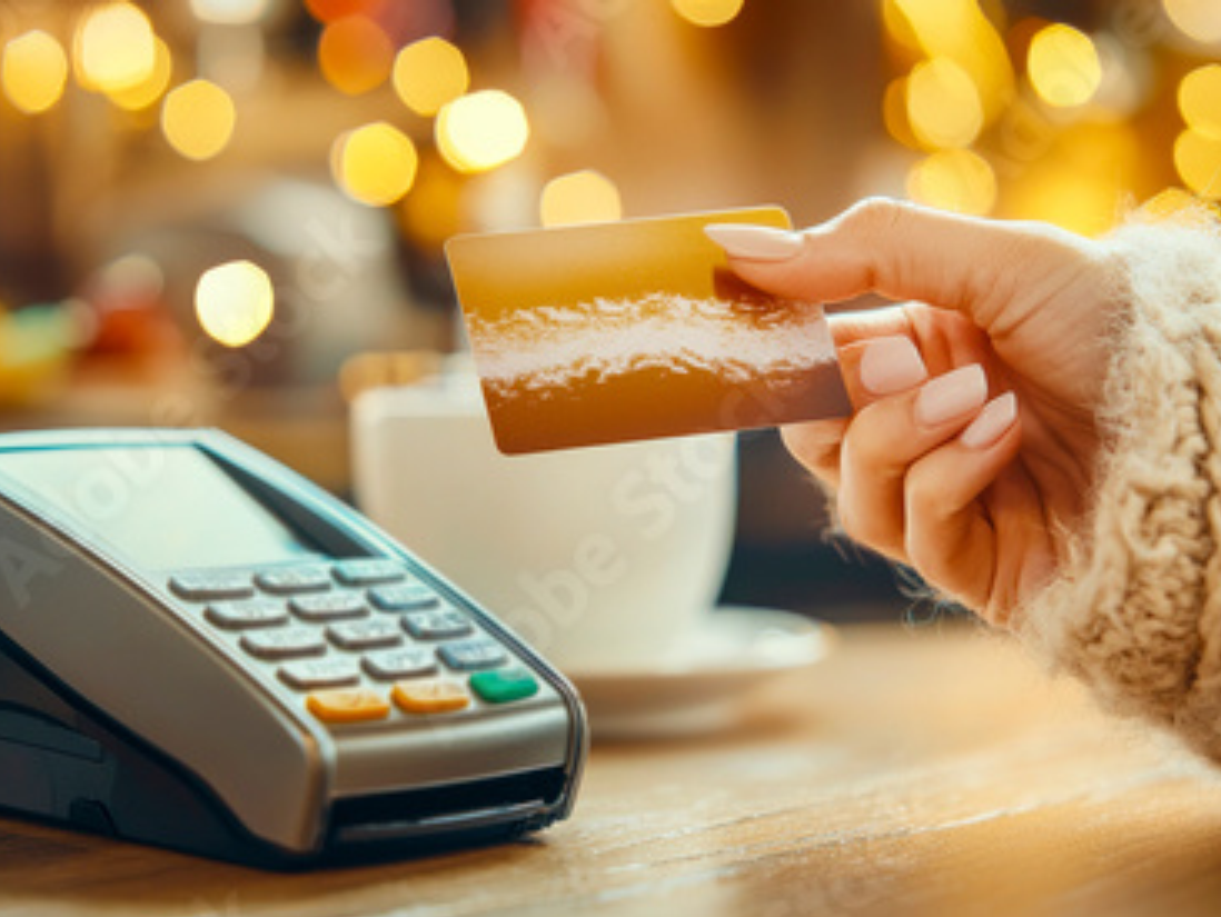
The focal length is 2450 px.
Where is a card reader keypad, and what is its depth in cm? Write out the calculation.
Location: (358, 638)
Endpoints: (168, 585), (535, 688)
Size in pixels = √((535 − 168)² + (688 − 585)²) = 381 px
True size ≈ 7.9 cm
Distance = focal length × true size ÷ size in pixels = 2450 × 7.9 ÷ 381 = 50.8 cm
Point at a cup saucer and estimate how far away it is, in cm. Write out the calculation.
Location: (702, 675)
Endpoints: (592, 718), (829, 628)
Size in pixels = √((829 − 592)² + (718 − 628)²) = 254 px
True size ≈ 7.1 cm
Distance = focal length × true size ÷ size in pixels = 2450 × 7.1 ÷ 254 = 68.5 cm
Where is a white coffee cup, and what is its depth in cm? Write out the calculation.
Location: (552, 525)
Endpoints: (355, 441), (718, 588)
Size in pixels = √((718 − 355)² + (588 − 441)²) = 392 px
True size ≈ 10.9 cm
Distance = focal length × true size ÷ size in pixels = 2450 × 10.9 ÷ 392 = 68.1 cm
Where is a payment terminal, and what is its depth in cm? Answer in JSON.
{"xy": [201, 658], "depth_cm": 48.7}
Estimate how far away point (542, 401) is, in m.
0.525
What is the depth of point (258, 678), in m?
0.483
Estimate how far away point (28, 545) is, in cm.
50.8
